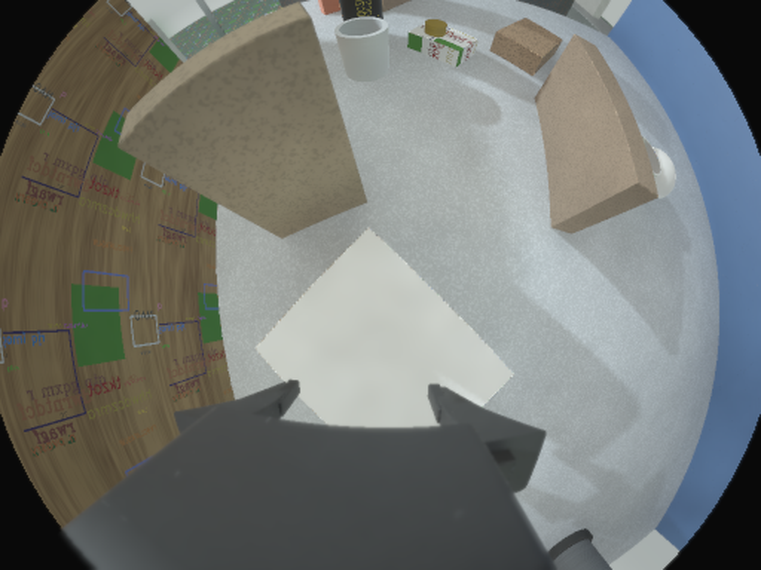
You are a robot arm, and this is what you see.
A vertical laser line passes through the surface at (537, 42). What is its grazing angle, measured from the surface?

90°

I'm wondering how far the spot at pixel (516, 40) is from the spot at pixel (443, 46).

4.1 inches

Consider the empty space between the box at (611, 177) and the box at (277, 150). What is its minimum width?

6.7 inches

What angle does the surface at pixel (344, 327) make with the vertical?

90°

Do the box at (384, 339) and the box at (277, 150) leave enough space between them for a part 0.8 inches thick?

yep

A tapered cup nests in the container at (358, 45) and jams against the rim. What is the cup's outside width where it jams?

1.7 inches

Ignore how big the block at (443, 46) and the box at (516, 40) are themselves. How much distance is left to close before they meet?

1.2 inches

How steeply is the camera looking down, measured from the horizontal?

85°

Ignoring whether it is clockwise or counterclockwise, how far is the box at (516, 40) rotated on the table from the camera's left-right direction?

50°

